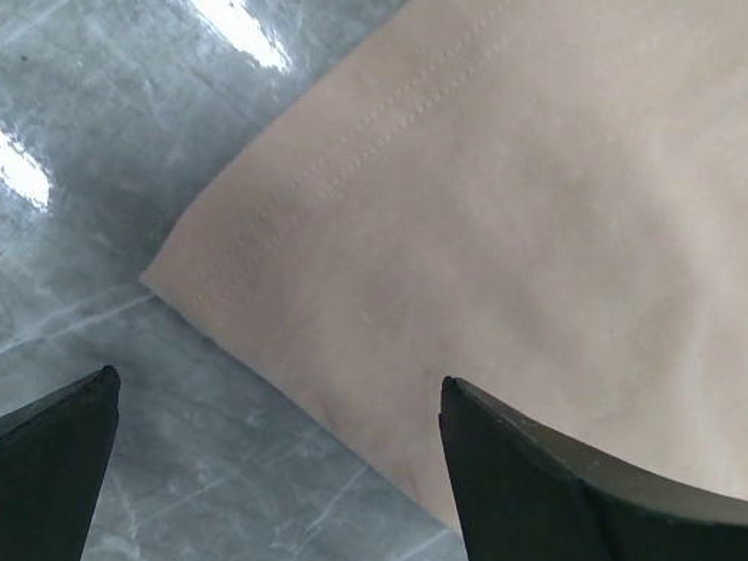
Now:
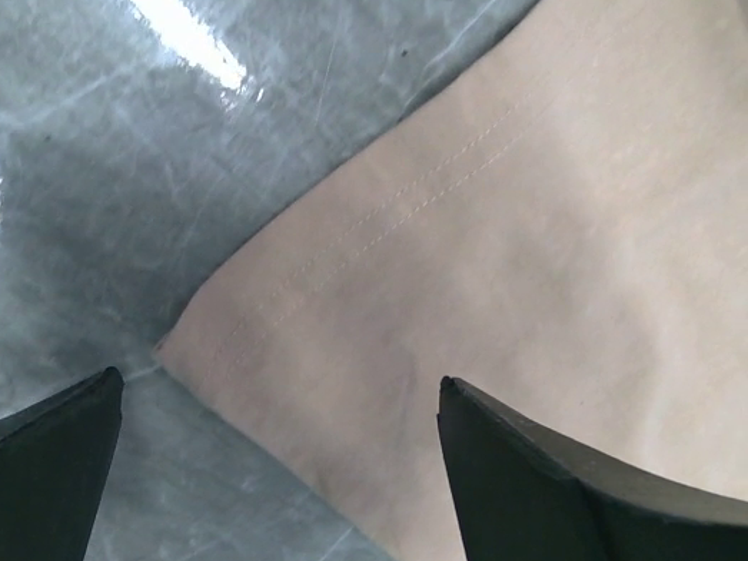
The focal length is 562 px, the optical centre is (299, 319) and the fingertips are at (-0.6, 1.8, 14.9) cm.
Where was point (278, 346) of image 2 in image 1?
[272, 270]
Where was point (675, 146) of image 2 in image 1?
[712, 34]
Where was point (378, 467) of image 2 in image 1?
[388, 400]
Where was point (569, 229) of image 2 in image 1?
[585, 134]
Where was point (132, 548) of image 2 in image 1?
[140, 483]
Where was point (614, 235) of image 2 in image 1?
[638, 140]
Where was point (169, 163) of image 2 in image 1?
[148, 80]
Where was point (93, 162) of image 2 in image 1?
[71, 82]
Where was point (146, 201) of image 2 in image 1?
[128, 120]
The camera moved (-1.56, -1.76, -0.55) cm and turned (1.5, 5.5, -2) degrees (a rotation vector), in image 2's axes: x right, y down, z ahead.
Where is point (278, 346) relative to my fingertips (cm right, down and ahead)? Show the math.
In image 1: (272, 270)
Lens distortion: small
Corrected for the turn = (272, 270) rotated by (-1.5, -5.5, 2) degrees = (219, 283)
Parallax in y = 283 − 346 = -63 px
Pixels from centre = 283 − 319 = -36 px
Depth = (focal length × move down − pixels from centre × move ahead) / parallax = (562 × (-1.76) − (-36) × (-0.55)) / (-63) = (-989.12 − 19.8) / (-63) = -1008.92 / (-63) = 16.0 cm
Right of the camera = (x − centre x) × depth / focal length = (278 − 299) × 16.0 / 562 = -0.6 cm
Down from the camera = (y − centre y) × depth / focal length = (346 − 319) × 16.0 / 562 = 0.8 cm
From the fingertips = (right, down, depth) − fingertips = (-0.6, 0.8, 16.0) − (-0.6, 1.8, 14.9) = (0.0, -1.0, 1.1) cm
Between the fingers? maybe
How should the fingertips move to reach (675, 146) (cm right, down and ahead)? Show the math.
In image 1: (712, 34)
Lens distortion: small
Corrected for the turn = (712, 34) rotated by (-1.5, -5.5, 2) degrees = (638, 82)
Parallax in y = 82 − 146 = -64 px
Pixels from centre = 82 − 319 = -237 px
Depth = (focal length × move down − pixels from centre × move ahead) / parallax = (562 × (-1.76) − (-237) × (-0.55)) / (-64) = (-989.12 − 130.35) / (-64) = -1119.47 / (-64) = 17.5 cm
Right of the camera ≈ 11.9 cm
Down from the camera ≈ -5.5 cm
From the fingertips = (right, down, depth) − fingertips = (11.9, -5.5, 17.5) − (-0.6, 1.8, 14.9) = (12.5, -7.3, 2.6) cm
Between the fingers? no
